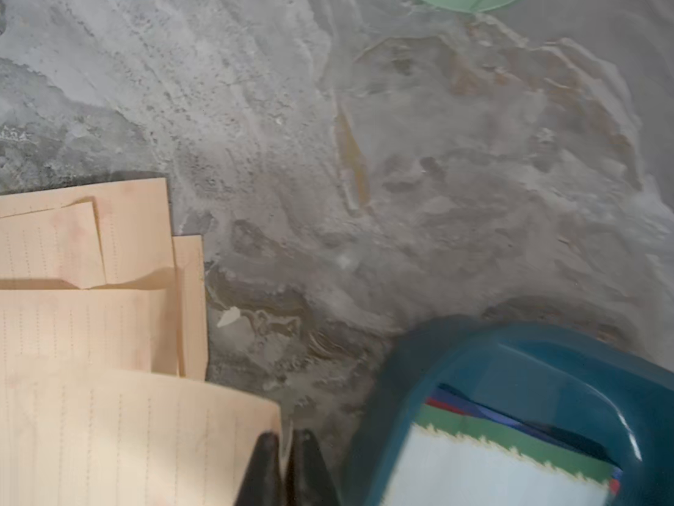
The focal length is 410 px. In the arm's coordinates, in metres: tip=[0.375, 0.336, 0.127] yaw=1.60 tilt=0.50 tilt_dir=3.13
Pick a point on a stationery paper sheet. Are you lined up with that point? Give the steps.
Stationery paper sheet: at (41, 246)
Going straight down, the gripper lands at: (287, 339)
Gap right in the picture ≈ -0.117 m
Gap up in the picture ≈ 0.042 m
Picture right, in the arm's axes = (cos(yaw), sin(yaw)) = (cos(1.60), sin(1.60)) = (-0.029, 1.000)
Picture up, in the arm's axes = (-sin(yaw), cos(yaw)) = (-1.000, -0.029)
Move = gap right × picture right + gap up × picture up = -0.117 × (-0.029, 1.000) + 0.042 × (-1.000, -0.029) = (-0.039, -0.118) m
Goal = tip + move = (0.375, 0.336) + (-0.039, -0.118) = (0.336, 0.218) m
Distance to move = √((-0.039)² + (-0.118)²) = 0.124 m
Lined up (within 0.02 m)? 0.124 ≥ 0.02, so no
